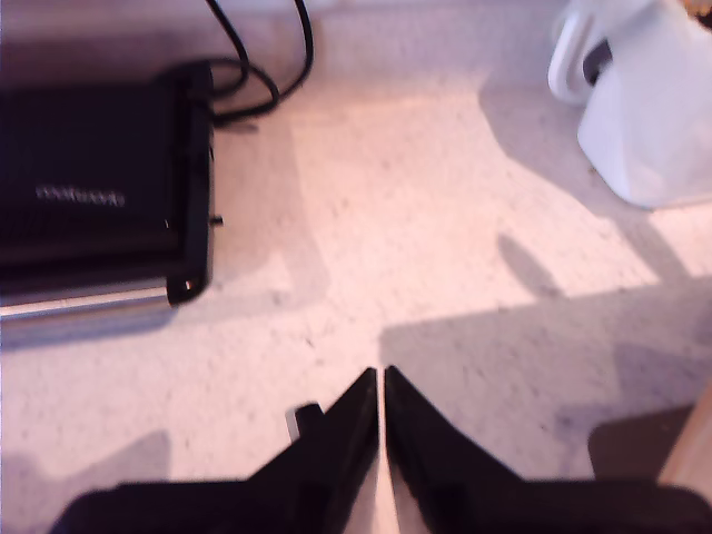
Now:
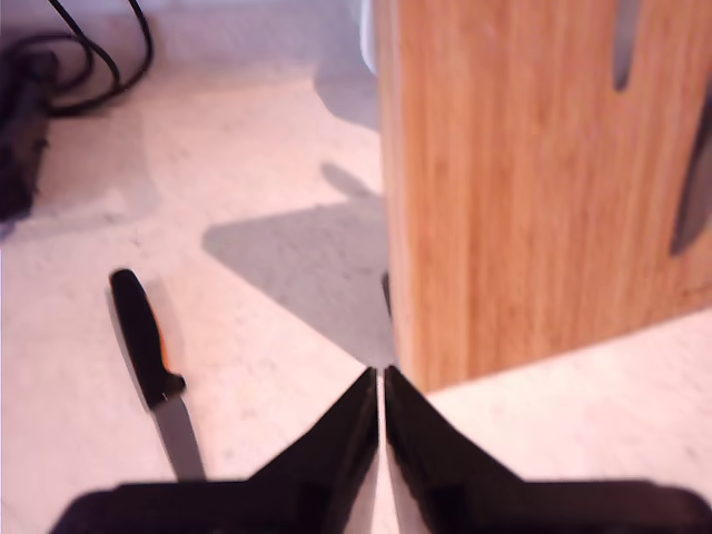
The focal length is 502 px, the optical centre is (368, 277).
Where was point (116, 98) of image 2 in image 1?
[262, 108]
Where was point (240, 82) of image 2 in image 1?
[400, 95]
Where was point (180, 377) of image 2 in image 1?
out of view
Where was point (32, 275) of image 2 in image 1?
[208, 378]
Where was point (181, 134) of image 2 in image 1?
[337, 169]
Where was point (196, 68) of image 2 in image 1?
[355, 79]
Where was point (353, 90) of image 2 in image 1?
[526, 111]
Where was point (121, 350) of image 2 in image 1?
hidden
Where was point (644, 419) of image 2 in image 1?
out of view
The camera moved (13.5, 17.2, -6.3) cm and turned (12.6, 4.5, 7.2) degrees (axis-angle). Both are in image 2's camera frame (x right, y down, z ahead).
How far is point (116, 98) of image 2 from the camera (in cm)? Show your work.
Same point in image 1: (262, 108)
Lens distortion: small
With the camera's turn undone = (262, 108) rotated by (-12.6, -4.5, -7.2) degrees = (213, 238)
Shift in y = 238 - 98 = 140 px
Pixels from centre = 238 - 277 = -39 px
Depth = (focal length × move down - pixels from centre × move ahead) / shift = (502 × 17.2 - (-39) × (-6.3)) / 140 = (8634.4 - 245.7) / 140 = 8388.7 / 140 = 59.9 cm
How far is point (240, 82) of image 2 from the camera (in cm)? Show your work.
Same point in image 1: (400, 95)
Lens distortion: small
With the camera's turn undone = (400, 95) rotated by (-12.6, -4.5, -7.2) degrees = (345, 212)
Shift in y = 212 - 82 = 130 px
Pixels from centre = 212 - 277 = -65 px
Depth = (focal length × move down - pixels from centre × move ahead) / shift = (502 × 17.2 - (-65) × (-6.3)) / 130 = (8634.4 - 409.5) / 130 = 8224.9 / 130 = 63.3 cm
